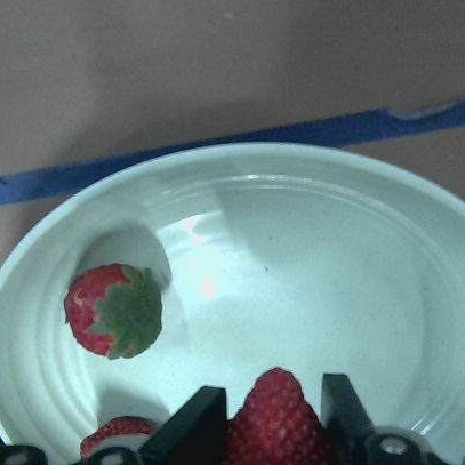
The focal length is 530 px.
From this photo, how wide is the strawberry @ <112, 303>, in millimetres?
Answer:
30 mm
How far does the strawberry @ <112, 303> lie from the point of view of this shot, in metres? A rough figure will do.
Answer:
0.16 m
